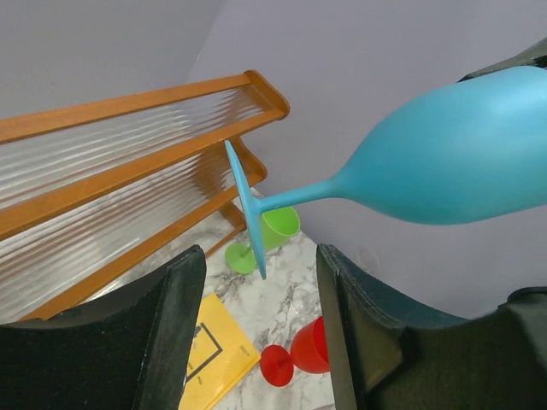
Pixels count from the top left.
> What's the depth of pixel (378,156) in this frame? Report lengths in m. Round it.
0.17 meters or so.
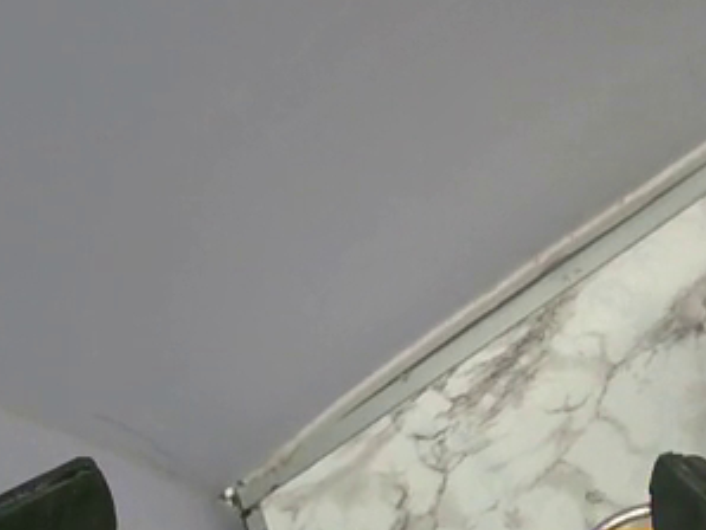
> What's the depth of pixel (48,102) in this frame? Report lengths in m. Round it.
0.53 meters or so.
